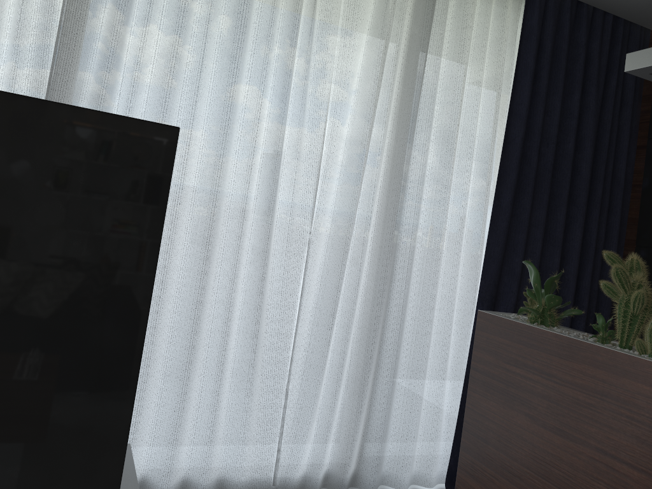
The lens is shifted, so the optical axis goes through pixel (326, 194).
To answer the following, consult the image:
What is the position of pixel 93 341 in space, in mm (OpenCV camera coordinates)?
(-364, 231, 882)

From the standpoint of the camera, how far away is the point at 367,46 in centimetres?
260

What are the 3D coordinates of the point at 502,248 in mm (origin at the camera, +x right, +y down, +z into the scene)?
(876, 266, 2788)

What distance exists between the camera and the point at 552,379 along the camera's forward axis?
5.22 feet

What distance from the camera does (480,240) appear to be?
2.78 m

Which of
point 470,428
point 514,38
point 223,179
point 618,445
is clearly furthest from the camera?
point 514,38

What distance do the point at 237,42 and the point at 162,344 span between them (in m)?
1.24

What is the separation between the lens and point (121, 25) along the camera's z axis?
6.87ft

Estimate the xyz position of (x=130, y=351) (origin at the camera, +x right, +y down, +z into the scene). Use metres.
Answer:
(-0.31, 0.25, 0.90)

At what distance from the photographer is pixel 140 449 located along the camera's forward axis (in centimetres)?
219

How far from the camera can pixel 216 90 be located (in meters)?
2.32

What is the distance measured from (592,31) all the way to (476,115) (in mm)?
908

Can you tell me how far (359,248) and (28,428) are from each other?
1.81 m

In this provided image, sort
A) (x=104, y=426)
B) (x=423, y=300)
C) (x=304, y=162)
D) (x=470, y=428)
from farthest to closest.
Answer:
1. (x=423, y=300)
2. (x=304, y=162)
3. (x=470, y=428)
4. (x=104, y=426)

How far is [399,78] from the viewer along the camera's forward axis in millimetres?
2689

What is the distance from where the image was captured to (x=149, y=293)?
3.01ft

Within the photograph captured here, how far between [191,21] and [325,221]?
3.30ft

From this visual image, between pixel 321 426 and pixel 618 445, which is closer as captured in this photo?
pixel 618 445

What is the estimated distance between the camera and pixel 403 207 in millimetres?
2679

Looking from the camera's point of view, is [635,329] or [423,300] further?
[423,300]

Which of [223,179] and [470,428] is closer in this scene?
[470,428]

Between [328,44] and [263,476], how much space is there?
6.16 ft

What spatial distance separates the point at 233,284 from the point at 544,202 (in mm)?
1643
